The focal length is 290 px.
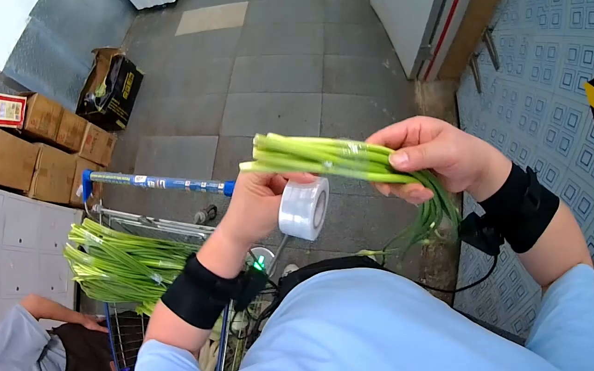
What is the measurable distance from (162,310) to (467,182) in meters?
0.414

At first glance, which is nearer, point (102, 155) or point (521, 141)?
point (521, 141)

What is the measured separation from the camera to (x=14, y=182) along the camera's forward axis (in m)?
0.962

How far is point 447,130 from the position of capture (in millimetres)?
244

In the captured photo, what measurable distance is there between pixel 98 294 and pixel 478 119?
175.9 centimetres

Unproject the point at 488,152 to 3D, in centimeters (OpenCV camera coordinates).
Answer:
(20.0, -3.3, 24.8)

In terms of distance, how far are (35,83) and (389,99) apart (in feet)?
7.384

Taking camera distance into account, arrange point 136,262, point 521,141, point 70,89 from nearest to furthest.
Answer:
point 136,262, point 521,141, point 70,89

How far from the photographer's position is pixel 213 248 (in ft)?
1.119

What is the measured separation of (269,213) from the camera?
0.323 meters

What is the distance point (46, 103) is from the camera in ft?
3.651

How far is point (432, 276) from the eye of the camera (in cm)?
139.9

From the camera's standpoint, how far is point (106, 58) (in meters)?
1.599

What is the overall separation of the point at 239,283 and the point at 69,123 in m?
1.698

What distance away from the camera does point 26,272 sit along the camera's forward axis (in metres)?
1.021

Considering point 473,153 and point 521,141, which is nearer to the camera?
point 473,153

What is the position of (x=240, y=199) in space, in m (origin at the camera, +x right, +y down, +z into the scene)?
(-0.064, 0.016, 0.322)

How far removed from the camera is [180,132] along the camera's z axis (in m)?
1.722

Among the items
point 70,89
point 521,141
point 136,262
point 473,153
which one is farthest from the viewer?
point 70,89

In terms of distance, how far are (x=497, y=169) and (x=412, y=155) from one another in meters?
0.115

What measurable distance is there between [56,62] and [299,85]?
1702 millimetres

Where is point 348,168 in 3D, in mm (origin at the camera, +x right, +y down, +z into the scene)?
(43, -14, 236)
